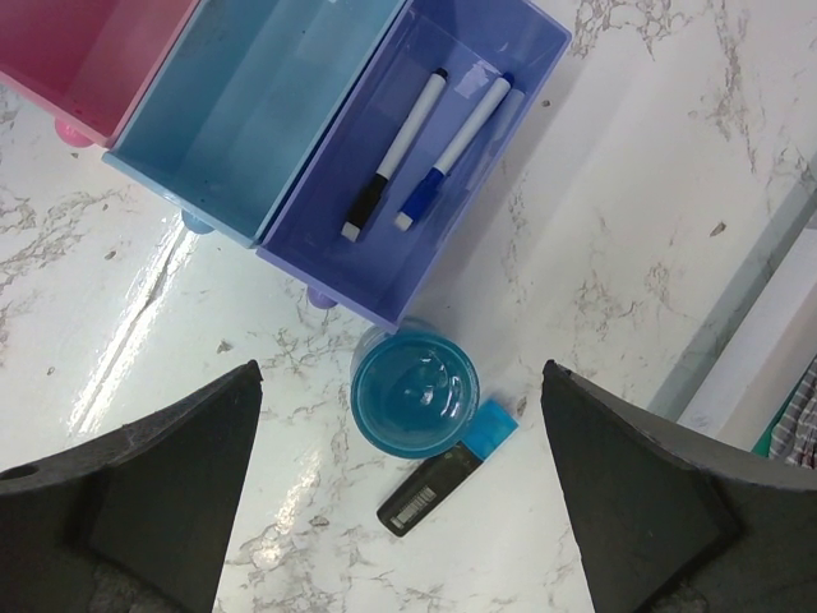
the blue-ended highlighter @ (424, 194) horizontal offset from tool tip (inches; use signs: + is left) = -0.5
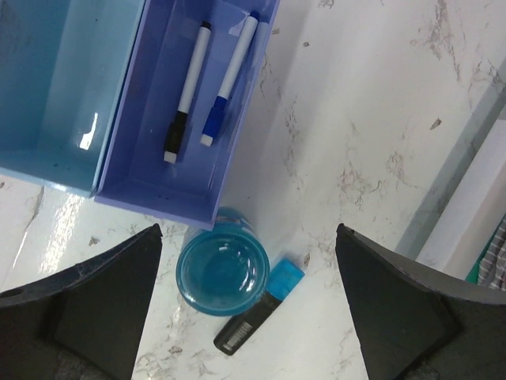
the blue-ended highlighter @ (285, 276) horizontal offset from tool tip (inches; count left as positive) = -1.3
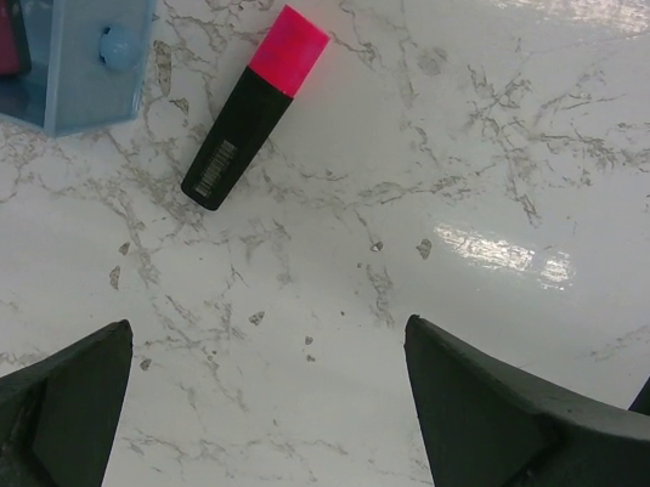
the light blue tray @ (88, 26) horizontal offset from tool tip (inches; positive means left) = 2.9
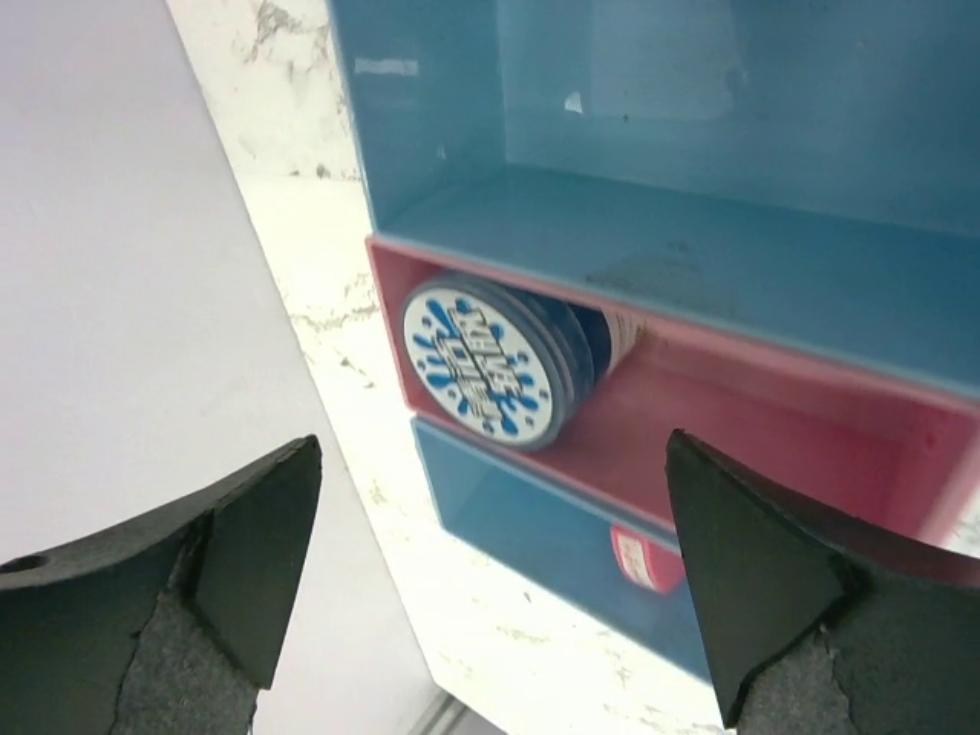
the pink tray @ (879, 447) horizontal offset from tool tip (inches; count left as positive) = -5.0
